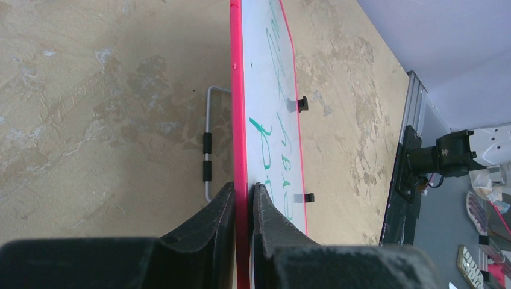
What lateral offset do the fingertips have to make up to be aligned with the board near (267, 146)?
Right 0.5 in.
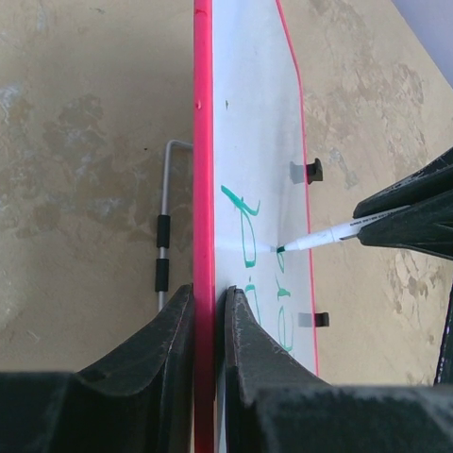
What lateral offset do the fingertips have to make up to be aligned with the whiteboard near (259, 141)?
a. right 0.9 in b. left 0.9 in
a
